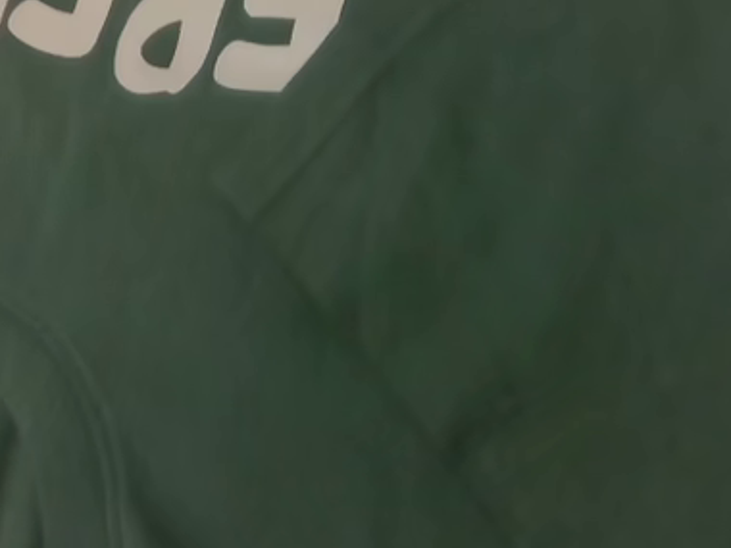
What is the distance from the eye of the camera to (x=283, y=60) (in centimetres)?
29.5

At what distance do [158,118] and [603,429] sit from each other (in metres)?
0.147

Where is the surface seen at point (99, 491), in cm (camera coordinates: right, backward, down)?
(-6.5, -28.4, 5.3)

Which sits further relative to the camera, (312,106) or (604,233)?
(312,106)

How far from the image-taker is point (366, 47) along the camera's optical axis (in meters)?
0.284

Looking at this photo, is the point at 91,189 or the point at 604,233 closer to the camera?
the point at 604,233

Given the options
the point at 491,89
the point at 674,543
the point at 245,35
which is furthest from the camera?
the point at 245,35

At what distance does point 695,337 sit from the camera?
0.745 ft

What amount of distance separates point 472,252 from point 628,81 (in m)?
0.048

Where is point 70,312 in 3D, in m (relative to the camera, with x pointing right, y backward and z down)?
(-0.077, -0.305, 0.010)

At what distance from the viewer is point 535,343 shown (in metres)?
0.242

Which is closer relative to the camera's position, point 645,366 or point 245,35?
point 645,366

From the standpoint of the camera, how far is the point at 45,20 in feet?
1.116

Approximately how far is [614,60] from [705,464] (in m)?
0.088

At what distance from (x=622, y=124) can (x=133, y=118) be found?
0.438 ft

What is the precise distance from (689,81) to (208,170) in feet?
0.392

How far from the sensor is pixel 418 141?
26.9 cm

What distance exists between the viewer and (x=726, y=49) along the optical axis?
24.1 centimetres

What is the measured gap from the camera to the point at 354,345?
0.263 metres

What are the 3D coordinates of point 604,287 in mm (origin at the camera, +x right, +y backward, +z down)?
(49, -239, 3)

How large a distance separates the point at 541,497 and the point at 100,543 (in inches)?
4.39

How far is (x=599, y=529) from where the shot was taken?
0.225m

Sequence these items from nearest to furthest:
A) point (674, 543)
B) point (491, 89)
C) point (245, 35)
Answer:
point (674, 543) → point (491, 89) → point (245, 35)
